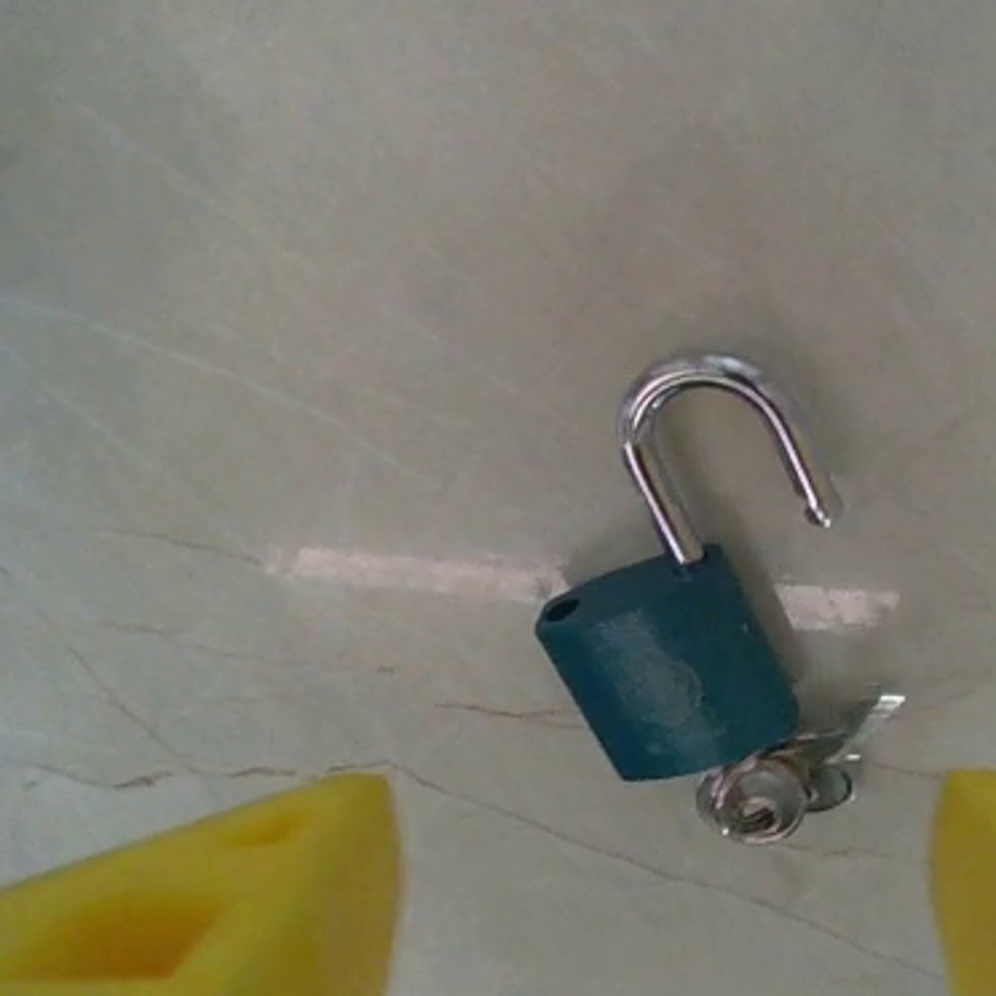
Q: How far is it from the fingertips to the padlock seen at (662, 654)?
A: About 3.0 centimeters.
